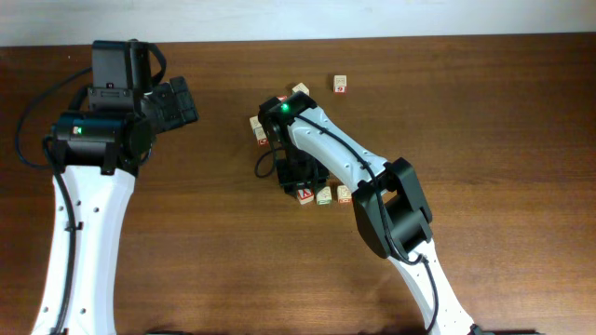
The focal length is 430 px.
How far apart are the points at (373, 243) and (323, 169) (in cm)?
26.0
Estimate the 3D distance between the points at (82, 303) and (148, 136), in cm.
18.5
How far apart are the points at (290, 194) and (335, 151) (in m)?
0.260
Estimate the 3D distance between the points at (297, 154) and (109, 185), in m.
0.404
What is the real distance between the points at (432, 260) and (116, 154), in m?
0.455
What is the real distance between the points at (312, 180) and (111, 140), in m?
0.465
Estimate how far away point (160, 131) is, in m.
0.608
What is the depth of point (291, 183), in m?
0.828
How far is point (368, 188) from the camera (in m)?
0.563
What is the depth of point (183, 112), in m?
0.626
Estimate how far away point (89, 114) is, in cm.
43.1
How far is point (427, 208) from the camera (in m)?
0.599
